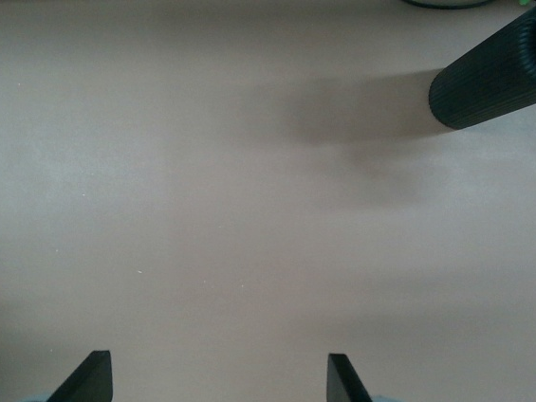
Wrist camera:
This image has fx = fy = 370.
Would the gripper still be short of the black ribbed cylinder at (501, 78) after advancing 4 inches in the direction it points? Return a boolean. True
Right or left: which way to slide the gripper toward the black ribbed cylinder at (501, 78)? Right.
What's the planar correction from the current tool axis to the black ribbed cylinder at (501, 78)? Right by 11.7 inches / up by 7.8 inches.
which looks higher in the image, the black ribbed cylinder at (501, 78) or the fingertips The black ribbed cylinder at (501, 78).
